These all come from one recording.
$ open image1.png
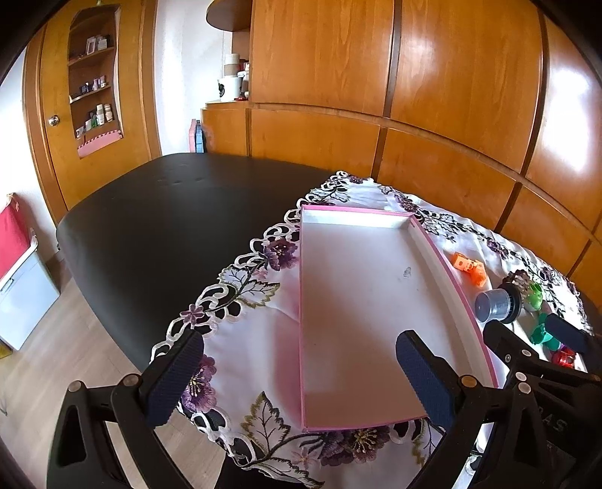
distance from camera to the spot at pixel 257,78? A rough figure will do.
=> 19 inches.
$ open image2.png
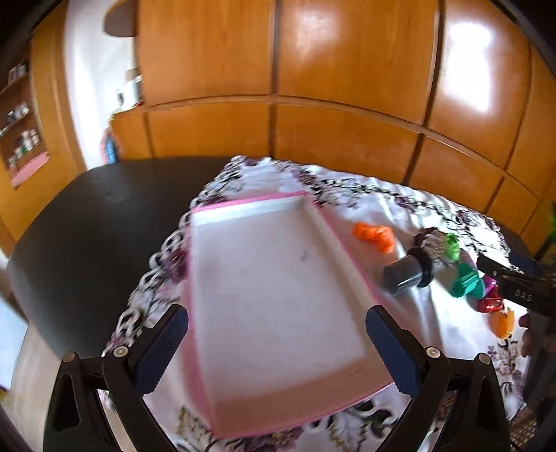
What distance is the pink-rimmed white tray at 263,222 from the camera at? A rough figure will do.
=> 13 inches.
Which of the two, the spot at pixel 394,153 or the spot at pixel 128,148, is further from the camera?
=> The spot at pixel 128,148.
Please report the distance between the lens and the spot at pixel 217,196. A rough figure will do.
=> 15 inches.
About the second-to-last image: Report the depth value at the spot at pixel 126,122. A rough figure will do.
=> 42 inches.
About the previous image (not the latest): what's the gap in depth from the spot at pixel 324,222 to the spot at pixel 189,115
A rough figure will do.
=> 32 inches.
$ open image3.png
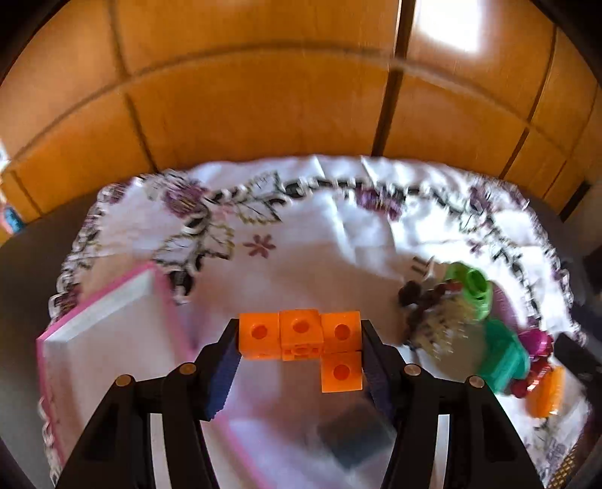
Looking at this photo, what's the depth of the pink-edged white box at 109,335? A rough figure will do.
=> 6 inches.
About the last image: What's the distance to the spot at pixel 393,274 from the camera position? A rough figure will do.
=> 8 inches.
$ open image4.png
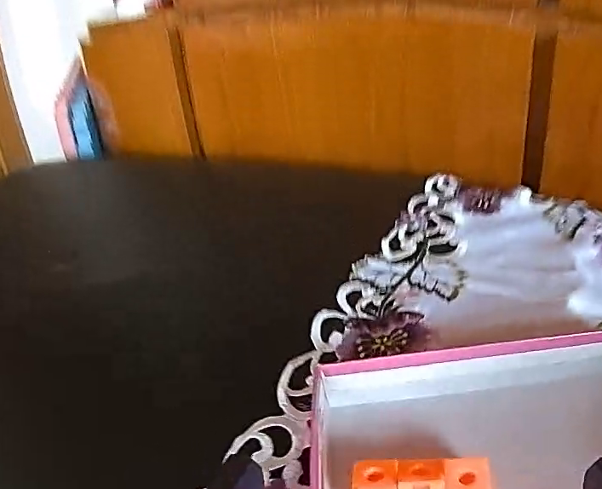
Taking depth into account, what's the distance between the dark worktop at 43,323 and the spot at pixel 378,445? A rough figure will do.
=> 11 inches.
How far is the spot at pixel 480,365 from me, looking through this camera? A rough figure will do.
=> 10 inches.
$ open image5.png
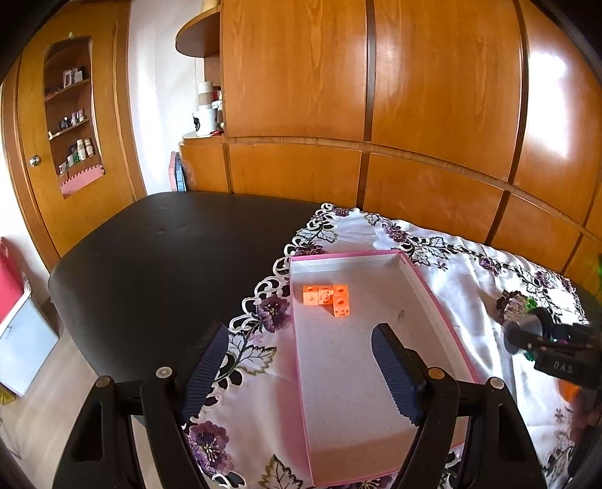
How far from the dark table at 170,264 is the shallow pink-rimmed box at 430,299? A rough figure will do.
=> 17 inches.
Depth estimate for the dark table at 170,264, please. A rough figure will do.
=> 15 inches.
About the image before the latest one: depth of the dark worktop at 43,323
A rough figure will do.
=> 15 inches.
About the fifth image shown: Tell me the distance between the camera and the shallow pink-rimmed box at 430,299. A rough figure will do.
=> 11 inches.
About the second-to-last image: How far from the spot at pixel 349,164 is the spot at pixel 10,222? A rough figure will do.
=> 16 inches.
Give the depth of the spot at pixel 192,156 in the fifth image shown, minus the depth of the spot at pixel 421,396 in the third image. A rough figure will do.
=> 24 inches.
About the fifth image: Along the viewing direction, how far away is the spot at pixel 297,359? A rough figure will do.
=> 10 inches.
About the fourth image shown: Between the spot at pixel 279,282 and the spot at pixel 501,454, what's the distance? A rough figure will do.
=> 8 inches.
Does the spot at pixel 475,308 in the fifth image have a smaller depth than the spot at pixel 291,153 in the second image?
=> Yes.
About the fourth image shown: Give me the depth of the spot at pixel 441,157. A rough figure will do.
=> 19 inches.
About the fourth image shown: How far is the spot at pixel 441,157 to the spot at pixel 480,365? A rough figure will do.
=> 11 inches.
